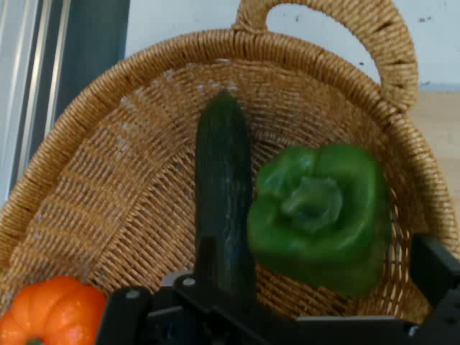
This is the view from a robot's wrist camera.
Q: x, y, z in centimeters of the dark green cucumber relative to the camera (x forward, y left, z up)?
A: (28.1, 0.5, 1.1)
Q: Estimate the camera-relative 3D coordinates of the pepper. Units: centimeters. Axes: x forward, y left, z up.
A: (22.4, -4.6, -2.5)
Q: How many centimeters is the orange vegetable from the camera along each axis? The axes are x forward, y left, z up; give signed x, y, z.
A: (28.6, 11.4, -9.1)
